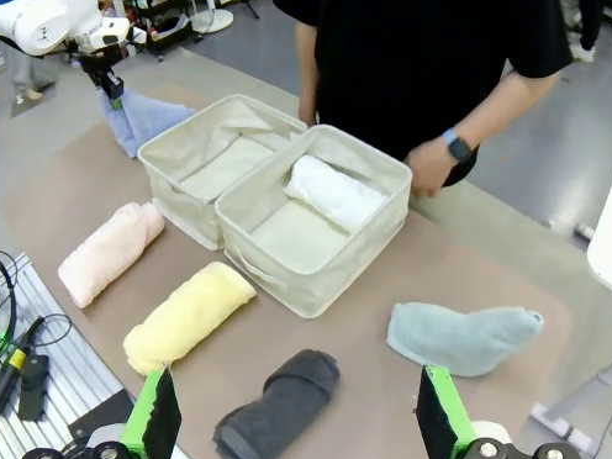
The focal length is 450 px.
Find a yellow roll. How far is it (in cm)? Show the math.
Pixel: (199, 306)
Opposite edges: (168, 299), (202, 338)
Apparent size = √((202 − 168)² + (338 − 299)²) = 52 px
Physical size ≈ 8.1 cm
Distance from the camera = focal length × physical size ÷ apparent size = 450 × 8.1 ÷ 52 = 70.1 cm
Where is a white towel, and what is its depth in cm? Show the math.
Pixel: (333, 193)
Opposite edges: (323, 213), (344, 174)
Apparent size = √((344 − 323)² + (213 − 174)²) = 44 px
Physical size ≈ 8.0 cm
Distance from the camera = focal length × physical size ÷ apparent size = 450 × 8.0 ÷ 44 = 81.8 cm
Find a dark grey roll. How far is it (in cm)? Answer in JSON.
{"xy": [254, 433], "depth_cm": 54.7}
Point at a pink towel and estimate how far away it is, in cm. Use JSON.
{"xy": [114, 247], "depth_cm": 75.8}
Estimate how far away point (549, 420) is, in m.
1.399
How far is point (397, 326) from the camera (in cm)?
68.4
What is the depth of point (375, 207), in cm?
75.2
